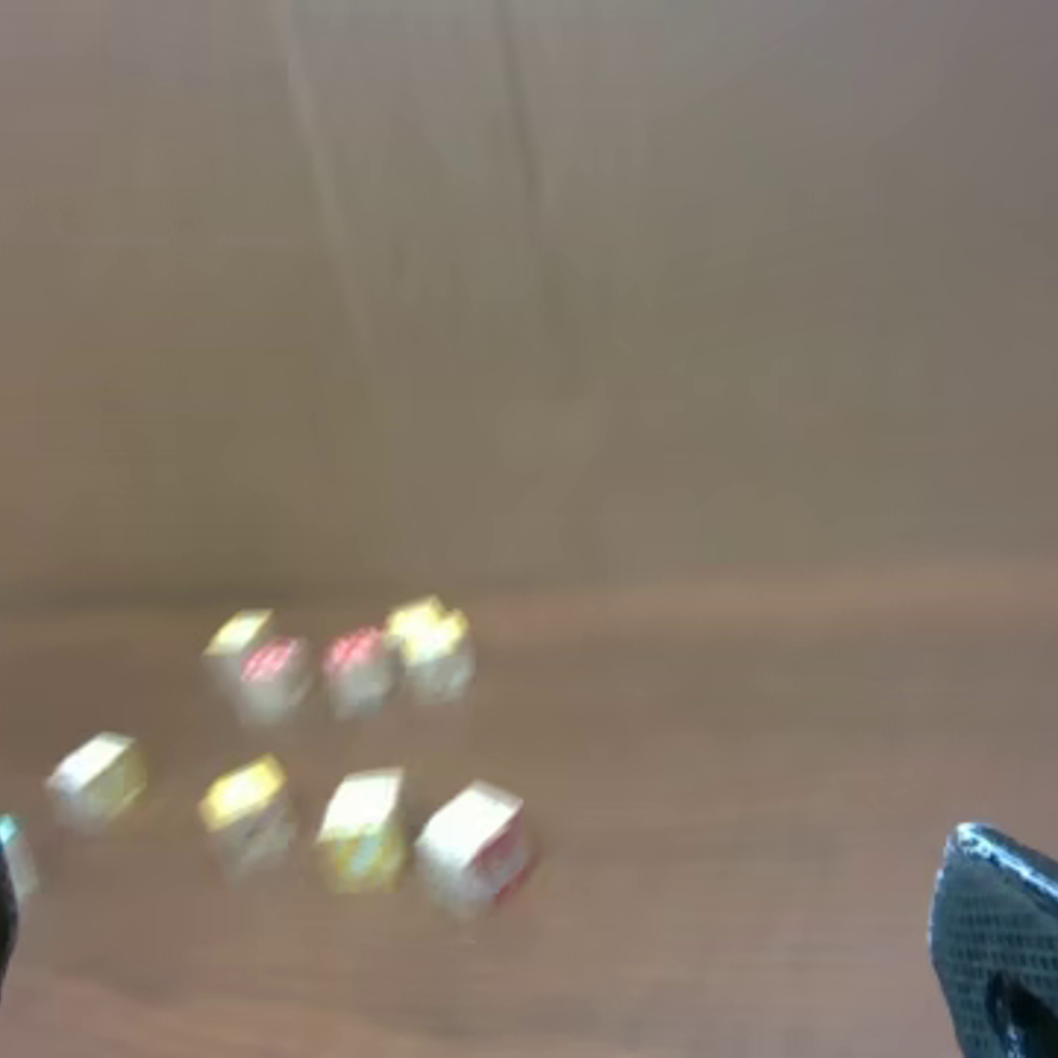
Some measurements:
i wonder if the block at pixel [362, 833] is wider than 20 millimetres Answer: Yes
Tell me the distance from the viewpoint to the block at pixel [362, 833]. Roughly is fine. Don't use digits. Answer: Four hundred thirteen millimetres
